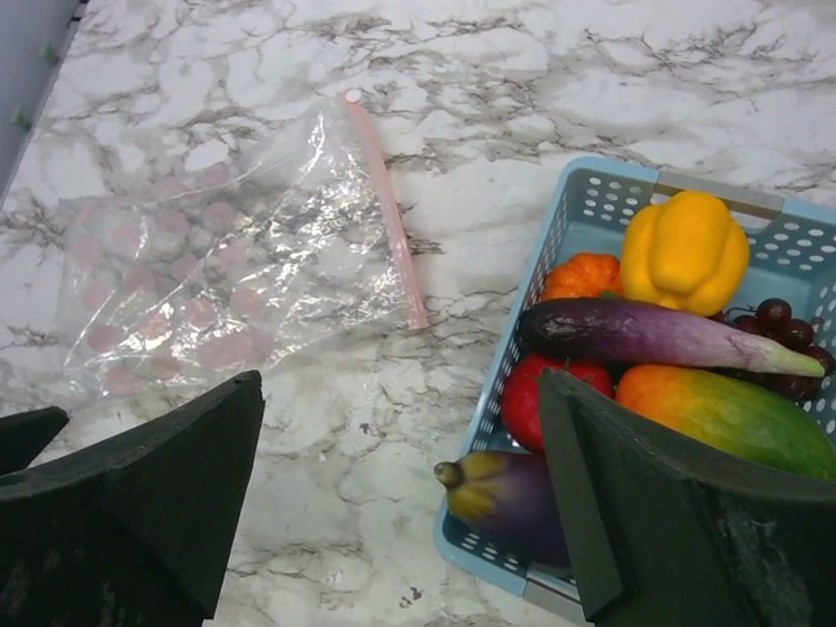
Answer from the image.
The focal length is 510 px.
Query: I'd like the distance from the camera to the eggplant located at (x=598, y=329). (in mm) Roughly is fine. Just the number.
Result: 323
Query: Looking at the eggplant located at (x=598, y=329), how wide is it? (in mm) Roughly is fine. Just the number.
Result: 33
Query: Depth of the yellow pepper located at (x=686, y=247) from the viewer? (in mm) Roughly is fine. Just the number.
Result: 319
Query: What's the depth of the tomato located at (x=520, y=397) in this frame? (in mm) Roughly is fine. Just the number.
Result: 354
Query: What's the range from the camera to the blue basket located at (x=598, y=195)? (in mm) Roughly is fine. Just the number.
Result: 394
